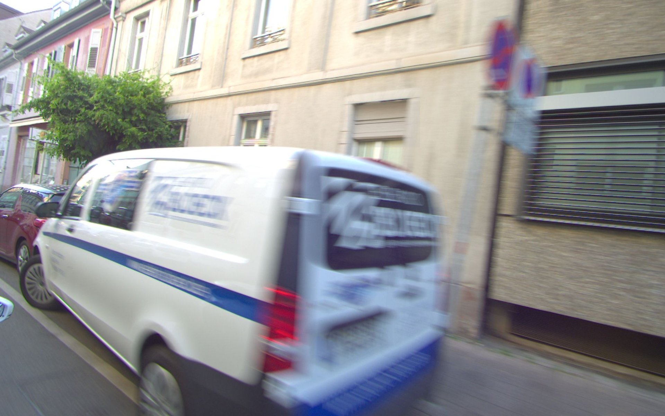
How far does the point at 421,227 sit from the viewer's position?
7.73ft

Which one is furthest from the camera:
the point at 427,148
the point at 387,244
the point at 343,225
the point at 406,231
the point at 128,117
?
the point at 128,117

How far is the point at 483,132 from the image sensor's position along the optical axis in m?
3.04

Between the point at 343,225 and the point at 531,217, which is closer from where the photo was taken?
the point at 343,225

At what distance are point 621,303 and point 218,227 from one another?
4589mm

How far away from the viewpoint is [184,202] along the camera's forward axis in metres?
2.08

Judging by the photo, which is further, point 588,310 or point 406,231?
point 588,310

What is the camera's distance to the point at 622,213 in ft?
13.7

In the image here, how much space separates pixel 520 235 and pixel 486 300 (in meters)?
1.06

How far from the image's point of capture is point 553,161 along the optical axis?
4.65 meters

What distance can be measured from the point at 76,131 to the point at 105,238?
7795 millimetres

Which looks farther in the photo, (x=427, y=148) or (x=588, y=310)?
(x=427, y=148)

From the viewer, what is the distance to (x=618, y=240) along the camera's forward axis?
401 cm

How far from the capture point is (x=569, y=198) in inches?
176

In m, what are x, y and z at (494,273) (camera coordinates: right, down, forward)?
(2.28, 0.77, 4.85)

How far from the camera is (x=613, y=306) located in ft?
13.0

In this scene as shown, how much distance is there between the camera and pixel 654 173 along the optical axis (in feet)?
13.3

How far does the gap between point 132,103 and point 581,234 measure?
9.38m

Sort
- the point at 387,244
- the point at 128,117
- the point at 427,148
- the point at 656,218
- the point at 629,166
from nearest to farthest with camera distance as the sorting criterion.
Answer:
the point at 387,244
the point at 656,218
the point at 629,166
the point at 427,148
the point at 128,117

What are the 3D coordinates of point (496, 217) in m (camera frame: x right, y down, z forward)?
(2.37, 0.00, 4.99)

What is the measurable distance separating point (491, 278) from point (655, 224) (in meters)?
1.90

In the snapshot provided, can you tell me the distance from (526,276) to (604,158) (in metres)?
1.73

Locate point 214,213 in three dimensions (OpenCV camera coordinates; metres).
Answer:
(-0.65, -0.02, 1.85)
